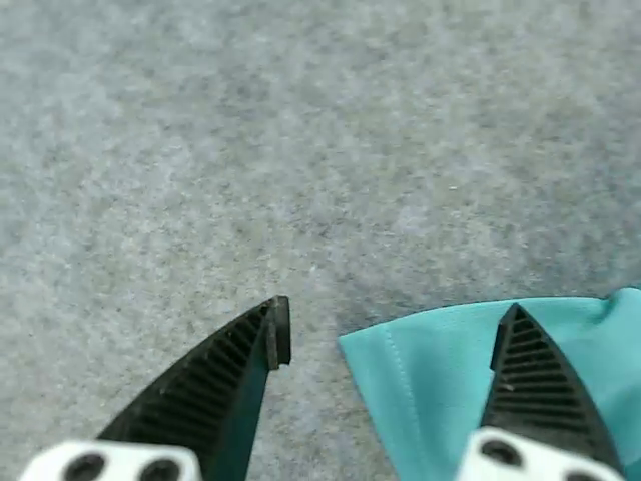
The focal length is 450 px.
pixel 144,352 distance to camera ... 162 millimetres
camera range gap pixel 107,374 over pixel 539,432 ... 83 millimetres
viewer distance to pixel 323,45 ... 140 millimetres
